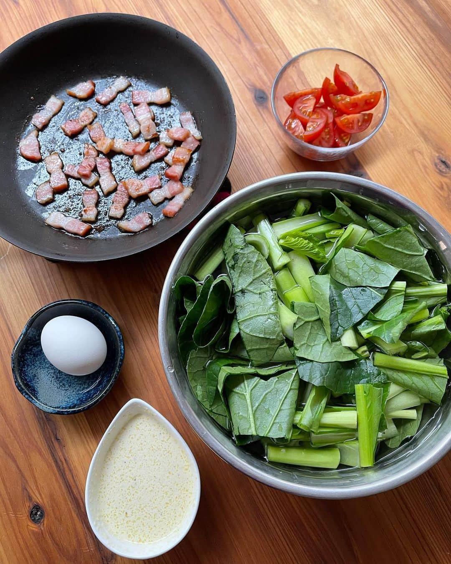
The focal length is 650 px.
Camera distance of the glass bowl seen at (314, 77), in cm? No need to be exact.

Roughly 57 centimeters from the viewpoint.

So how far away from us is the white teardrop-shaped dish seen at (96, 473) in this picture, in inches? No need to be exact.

Looks like 20 inches.

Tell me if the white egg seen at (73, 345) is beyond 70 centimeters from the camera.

Nope

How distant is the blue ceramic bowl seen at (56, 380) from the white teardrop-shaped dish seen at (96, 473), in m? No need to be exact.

Roughly 0.08 meters in a straight line.

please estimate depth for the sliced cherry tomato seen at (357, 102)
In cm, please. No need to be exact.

54 centimeters.

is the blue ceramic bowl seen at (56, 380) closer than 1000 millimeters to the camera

Yep

